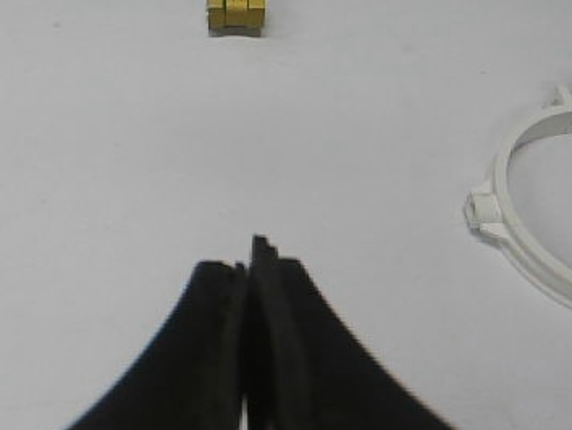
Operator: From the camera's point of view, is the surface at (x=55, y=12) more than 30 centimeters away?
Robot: yes
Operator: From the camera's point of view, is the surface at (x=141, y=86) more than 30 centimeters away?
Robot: yes
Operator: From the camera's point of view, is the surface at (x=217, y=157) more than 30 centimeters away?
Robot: yes
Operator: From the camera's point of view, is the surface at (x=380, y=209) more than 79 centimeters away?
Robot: no
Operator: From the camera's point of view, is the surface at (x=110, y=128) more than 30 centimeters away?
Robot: yes
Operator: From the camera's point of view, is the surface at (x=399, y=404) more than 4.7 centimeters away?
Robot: yes
